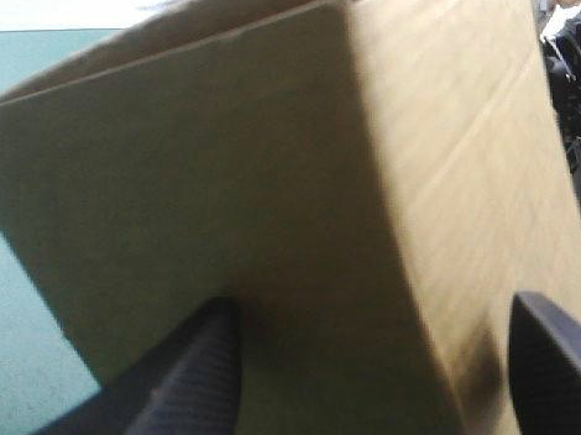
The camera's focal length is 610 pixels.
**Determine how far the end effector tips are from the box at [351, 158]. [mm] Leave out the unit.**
44

